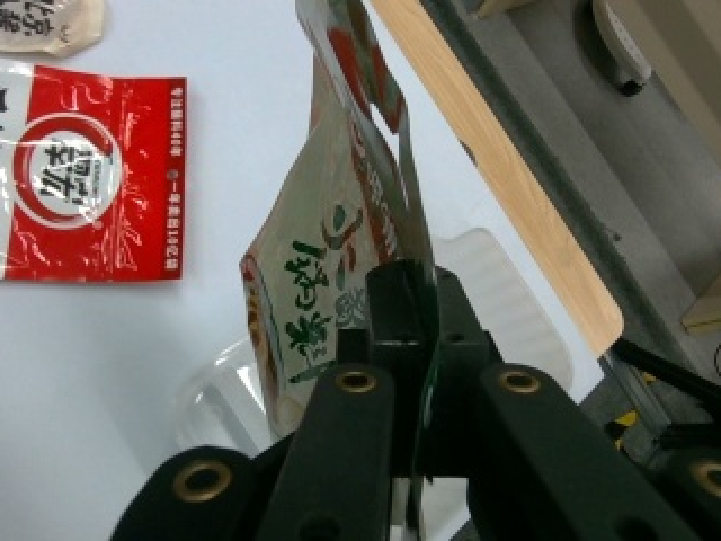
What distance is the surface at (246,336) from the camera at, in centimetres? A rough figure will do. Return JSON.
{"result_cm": 34}

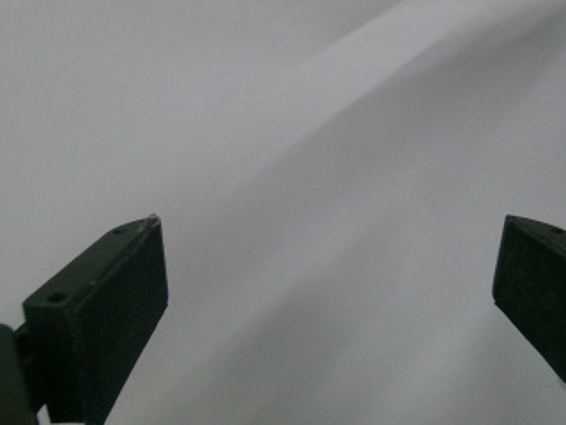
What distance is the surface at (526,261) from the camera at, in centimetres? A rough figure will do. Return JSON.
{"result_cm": 8}

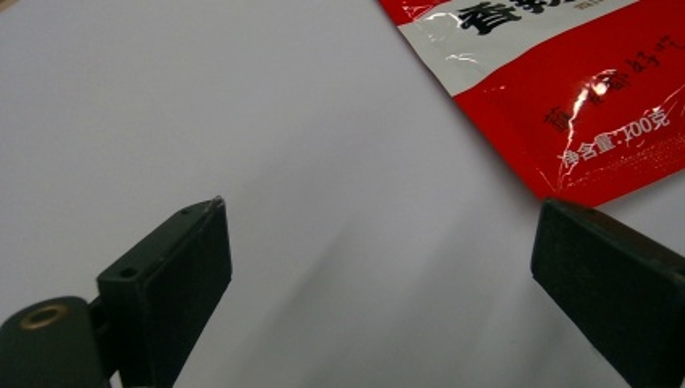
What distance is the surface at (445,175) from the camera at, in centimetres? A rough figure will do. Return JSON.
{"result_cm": 14}

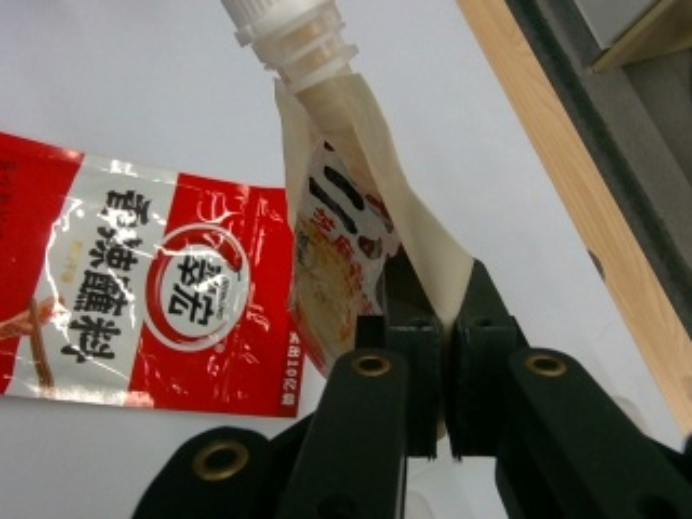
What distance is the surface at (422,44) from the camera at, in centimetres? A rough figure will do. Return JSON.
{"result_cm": 44}

